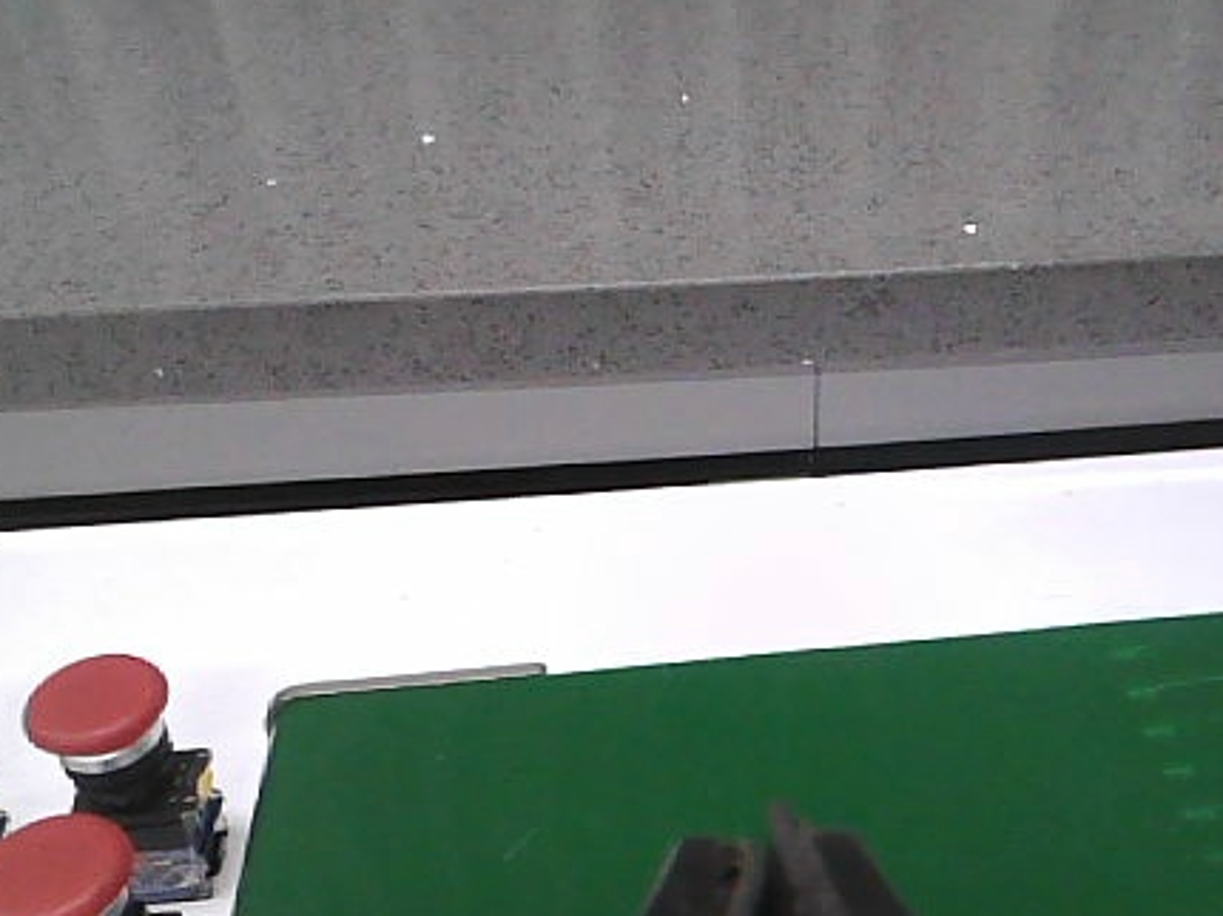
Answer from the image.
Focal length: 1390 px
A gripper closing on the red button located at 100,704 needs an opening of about 3.7 centimeters.
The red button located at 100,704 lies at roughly 38.9 centimeters from the camera.
